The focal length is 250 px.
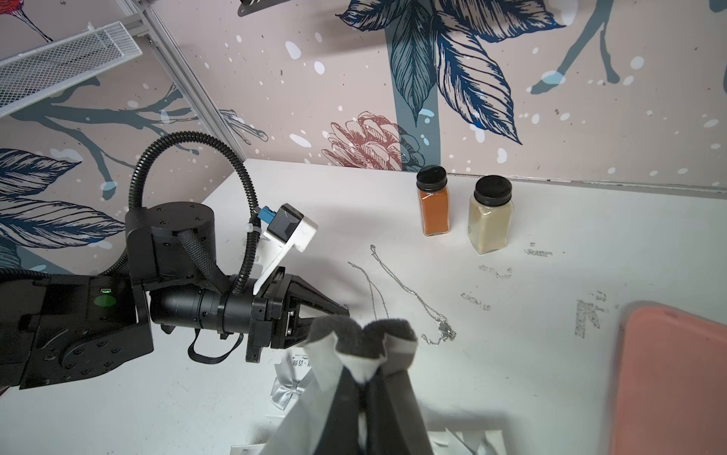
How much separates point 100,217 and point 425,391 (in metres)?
0.74

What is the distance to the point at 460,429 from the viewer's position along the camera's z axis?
0.27m

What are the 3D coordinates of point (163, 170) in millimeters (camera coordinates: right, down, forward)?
(-517, -133, 665)

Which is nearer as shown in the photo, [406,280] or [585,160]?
[406,280]

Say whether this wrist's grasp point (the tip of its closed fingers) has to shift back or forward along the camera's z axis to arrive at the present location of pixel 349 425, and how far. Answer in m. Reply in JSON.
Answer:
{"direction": "back", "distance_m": 0.032}

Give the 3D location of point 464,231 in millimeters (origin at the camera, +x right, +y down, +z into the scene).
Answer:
(170, 10, 420)

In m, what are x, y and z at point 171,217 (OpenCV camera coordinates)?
(-0.176, -0.006, 0.236)

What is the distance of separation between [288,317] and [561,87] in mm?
485

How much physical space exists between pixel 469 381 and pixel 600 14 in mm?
445

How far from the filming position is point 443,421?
0.896ft

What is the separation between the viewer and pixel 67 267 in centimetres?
53.8

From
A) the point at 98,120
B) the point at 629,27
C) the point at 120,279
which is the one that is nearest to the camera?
the point at 120,279

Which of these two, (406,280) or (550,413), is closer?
(550,413)

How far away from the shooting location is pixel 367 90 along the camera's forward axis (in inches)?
20.10

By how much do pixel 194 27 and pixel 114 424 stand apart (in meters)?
0.71

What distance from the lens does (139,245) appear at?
0.709 ft

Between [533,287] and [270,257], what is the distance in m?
0.33

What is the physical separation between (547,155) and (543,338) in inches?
11.91

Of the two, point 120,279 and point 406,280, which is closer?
point 120,279

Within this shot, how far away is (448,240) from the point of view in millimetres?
417

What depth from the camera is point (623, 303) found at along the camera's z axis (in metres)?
0.30

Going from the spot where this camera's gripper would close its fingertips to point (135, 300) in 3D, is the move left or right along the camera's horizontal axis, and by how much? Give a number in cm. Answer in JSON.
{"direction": "left", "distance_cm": 20.1}

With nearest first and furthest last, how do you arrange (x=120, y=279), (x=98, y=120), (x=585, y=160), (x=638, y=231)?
1. (x=120, y=279)
2. (x=638, y=231)
3. (x=585, y=160)
4. (x=98, y=120)

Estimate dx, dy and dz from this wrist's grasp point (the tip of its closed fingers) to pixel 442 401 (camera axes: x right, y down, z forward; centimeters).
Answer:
(9.0, 13.3, 18.9)

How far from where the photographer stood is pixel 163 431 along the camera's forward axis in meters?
0.34

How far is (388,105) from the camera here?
51.4cm

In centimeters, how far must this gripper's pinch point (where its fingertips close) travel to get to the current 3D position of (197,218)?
22.6
